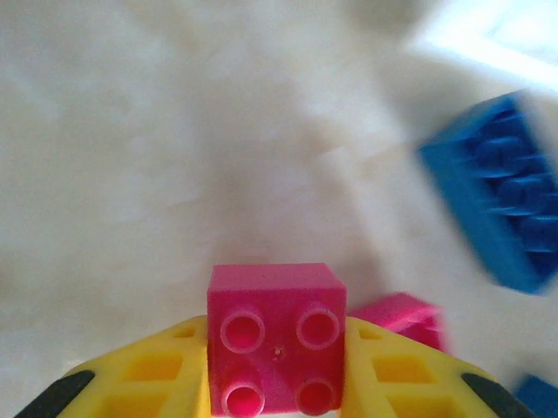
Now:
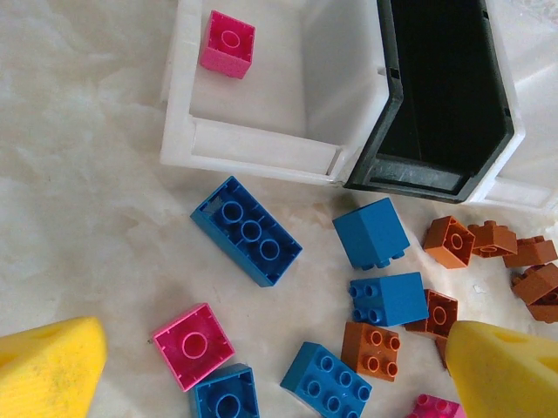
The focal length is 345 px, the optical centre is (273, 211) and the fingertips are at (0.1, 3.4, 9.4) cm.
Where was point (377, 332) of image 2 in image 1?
out of view
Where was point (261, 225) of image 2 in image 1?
[540, 191]
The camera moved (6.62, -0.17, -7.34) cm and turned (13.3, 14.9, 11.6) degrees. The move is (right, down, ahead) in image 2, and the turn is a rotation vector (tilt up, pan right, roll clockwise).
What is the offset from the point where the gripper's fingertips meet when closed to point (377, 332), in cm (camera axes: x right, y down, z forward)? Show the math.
Match in image 1: out of view, so can't triangulate
Estimated depth ≈ 22.3 cm
Right of the camera = (x − centre x) × depth / focal length = (377 − 273) × 22.3 / 345 = 6.7 cm
Down from the camera = (y − centre y) × depth / focal length = (332 − 211) × 22.3 / 345 = 7.8 cm
Offset = (right, down, depth) − fingertips = (6.7, 7.8, 22.3) − (0.1, 3.4, 9.4) = (6.6, 4.4, 12.9) cm
Is that point where the fingertips would close? no
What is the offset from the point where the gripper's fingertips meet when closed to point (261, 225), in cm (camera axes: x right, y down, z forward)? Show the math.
Match in image 1: (540, 191)
Lens distortion: small
With the camera's turn undone = (540, 191) rotated by (-13.3, -14.9, -11.6) degrees = (418, 231)
Disparity in x = 418 − 261 = 157 px
Pixels from centre = 418 − 273 = 145 px
Depth = (focal length × move right − pixels from centre × move ahead) / disparity = (345 × 6.62 − 145 × (-7.34)) / 157 = (2283.9 − (-1064.3)) / 157 = 3348.2 / 157 = 21.3 cm
Right of the camera = (x − centre x) × depth / focal length = (261 − 273) × 21.3 / 345 = -0.7 cm
Down from the camera = (y − centre y) × depth / focal length = (225 − 211) × 21.3 / 345 = 0.9 cm
Offset = (right, down, depth) − fingertips = (-0.7, 0.9, 21.3) − (0.1, 3.4, 9.4) = (-0.8, -2.5, 11.9) cm
Is that point where the fingertips would close? no
